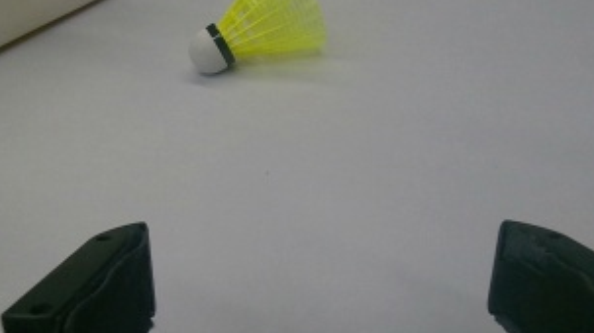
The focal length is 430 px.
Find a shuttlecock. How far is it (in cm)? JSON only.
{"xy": [269, 24], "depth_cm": 25.7}
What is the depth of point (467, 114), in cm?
22.2
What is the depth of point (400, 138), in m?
0.213
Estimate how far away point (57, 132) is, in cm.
24.6
